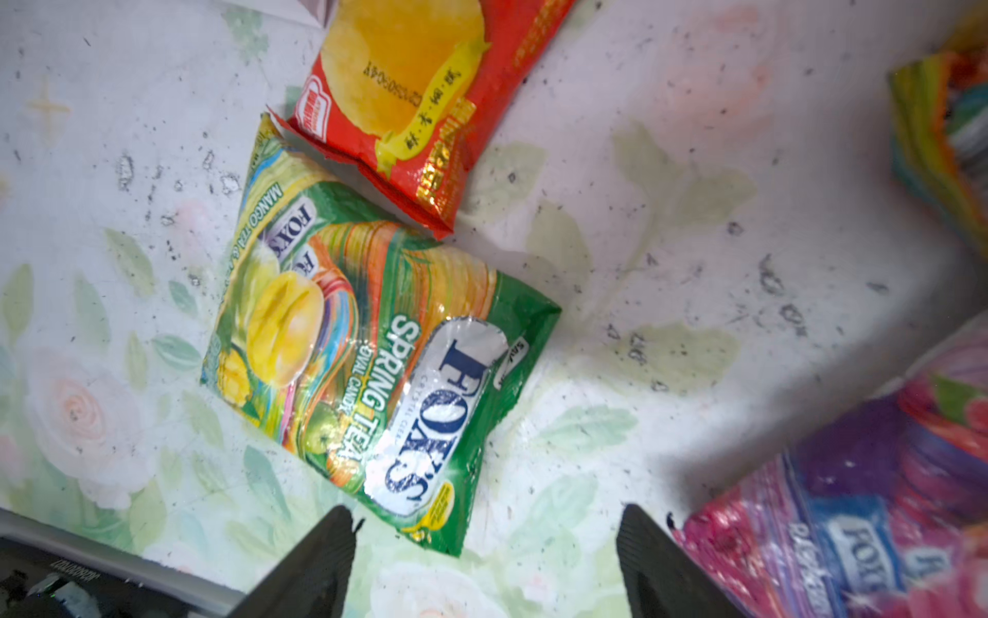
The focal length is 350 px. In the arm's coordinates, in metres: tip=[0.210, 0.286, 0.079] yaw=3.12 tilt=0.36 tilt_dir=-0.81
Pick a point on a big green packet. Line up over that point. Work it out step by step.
Big green packet: at (375, 344)
Going straight down, the gripper lands at: (519, 409)
Gap right in the image ≈ -0.054 m
Gap up in the image ≈ 0.033 m
Image right, in the arm's axes = (cos(yaw), sin(yaw)) = (cos(3.12), sin(3.12)) = (-1.000, 0.022)
Image up, in the arm's axes = (-sin(yaw), cos(yaw)) = (-0.022, -1.000)
Move = gap right × image right + gap up × image up = -0.054 × (-1.000, 0.022) + 0.033 × (-0.022, -1.000) = (0.053, -0.034) m
Goal = tip + move = (0.210, 0.286) + (0.053, -0.034) = (0.263, 0.252) m
Length of the move = √(0.053² + (-0.034)²) = 0.063 m
Lined up already (within 0.02 m)? 0.063 ≥ 0.02, so no
